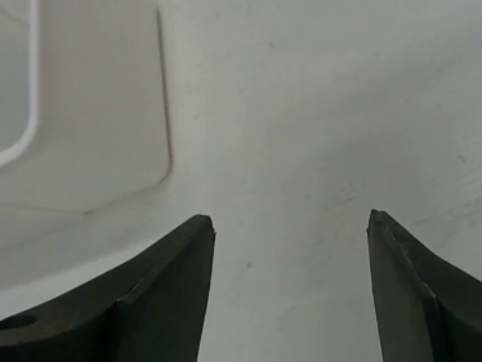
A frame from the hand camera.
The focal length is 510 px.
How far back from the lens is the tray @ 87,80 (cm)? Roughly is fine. 25 centimetres.
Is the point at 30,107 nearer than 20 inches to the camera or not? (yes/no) yes
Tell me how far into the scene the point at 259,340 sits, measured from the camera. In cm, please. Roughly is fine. About 24 centimetres.
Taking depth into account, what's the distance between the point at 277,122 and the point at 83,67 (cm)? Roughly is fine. The distance is about 10 centimetres.
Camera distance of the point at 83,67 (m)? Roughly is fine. I'd say 0.25 metres.
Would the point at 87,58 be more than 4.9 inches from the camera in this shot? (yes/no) yes
